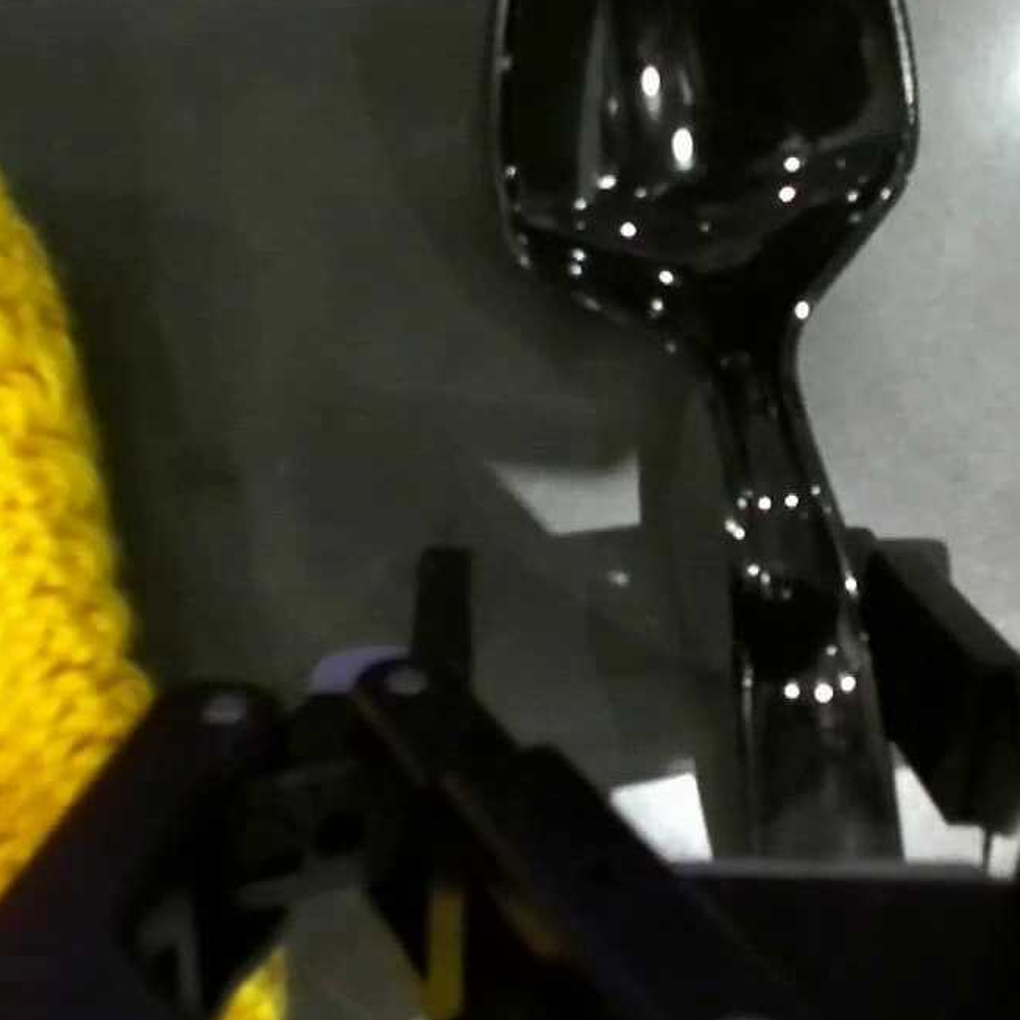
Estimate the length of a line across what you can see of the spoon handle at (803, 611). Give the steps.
Real span ~ 1.7 cm
Endpoints: (733, 618), (859, 607)
Span in the image = sqrt((859 - 733)**2 + (618 - 607)**2) = 126 px
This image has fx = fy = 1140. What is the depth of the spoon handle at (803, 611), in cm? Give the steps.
Depth = focal length * real span / span in the image = 1140 * 1.7 / 126 = 15.4 cm
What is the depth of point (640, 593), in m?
0.17
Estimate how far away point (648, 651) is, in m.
0.17
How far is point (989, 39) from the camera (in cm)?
17.2
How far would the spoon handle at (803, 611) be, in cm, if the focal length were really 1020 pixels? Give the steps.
Depth = focal length * real span / span in the image = 1020 * 1.7 / 126 = 13.8 cm
